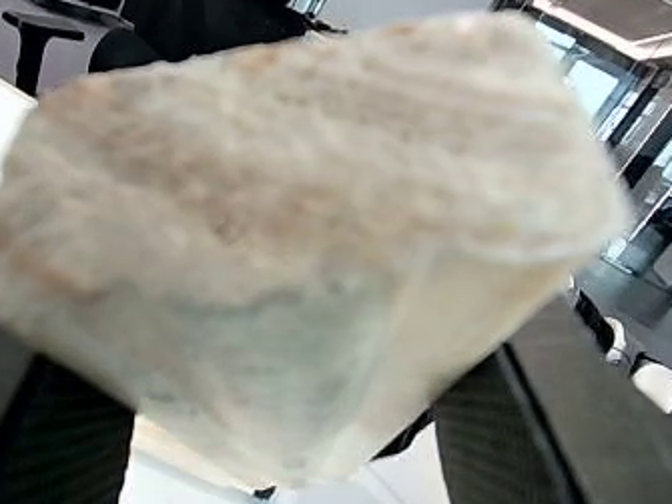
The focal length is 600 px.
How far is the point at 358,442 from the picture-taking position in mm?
85

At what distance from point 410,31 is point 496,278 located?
0.025 metres

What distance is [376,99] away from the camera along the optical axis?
5.8 centimetres

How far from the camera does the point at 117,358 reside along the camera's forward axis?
6.2 centimetres

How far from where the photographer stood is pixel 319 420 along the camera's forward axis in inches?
2.86

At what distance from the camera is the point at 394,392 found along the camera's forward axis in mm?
74

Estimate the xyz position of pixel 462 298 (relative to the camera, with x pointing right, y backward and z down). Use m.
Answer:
(0.012, -0.061, 0.004)

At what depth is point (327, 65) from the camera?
0.059 meters

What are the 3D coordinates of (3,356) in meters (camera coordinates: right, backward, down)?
(-0.035, -0.062, 0.011)

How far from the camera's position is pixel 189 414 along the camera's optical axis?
7.0 centimetres

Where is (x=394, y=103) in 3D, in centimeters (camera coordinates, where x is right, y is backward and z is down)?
(0.6, -5.8, -1.4)

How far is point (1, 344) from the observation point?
6.3 centimetres

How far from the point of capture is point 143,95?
57mm
